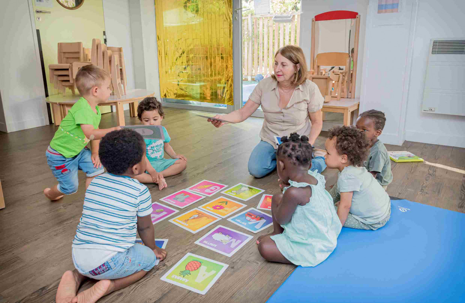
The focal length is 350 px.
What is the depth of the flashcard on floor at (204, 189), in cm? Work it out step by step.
Endpoints: (186, 189), (227, 186)
Physical size ≈ 30.4 cm
Size in pixels = √((227 - 186)² + (189 - 186)²) = 41 px
Distance from the camera = focal length · physical size / size in pixels = 350 · 30.4 / 41 = 259.5 cm
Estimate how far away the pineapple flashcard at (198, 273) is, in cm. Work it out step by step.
Endpoints: (160, 278), (228, 265)
Physical size ≈ 31.6 cm
Size in pixels = √((228 - 160)² + (278 - 265)²) = 69 px
Distance from the camera = focal length · physical size / size in pixels = 350 · 31.6 / 69 = 160.3 cm
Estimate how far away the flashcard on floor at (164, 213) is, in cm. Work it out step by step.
Endpoints: (152, 211), (179, 211)
Physical size ≈ 16.8 cm
Size in pixels = 179 - 152 = 27 px
Distance from the camera = focal length · physical size / size in pixels = 350 · 16.8 / 27 = 217.8 cm
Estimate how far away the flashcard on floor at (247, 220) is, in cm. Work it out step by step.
Endpoints: (227, 219), (272, 224)
Physical size ≈ 27.0 cm
Size in pixels = √((272 - 227)² + (224 - 219)²) = 45 px
Distance from the camera = focal length · physical size / size in pixels = 350 · 27.0 / 45 = 210.0 cm
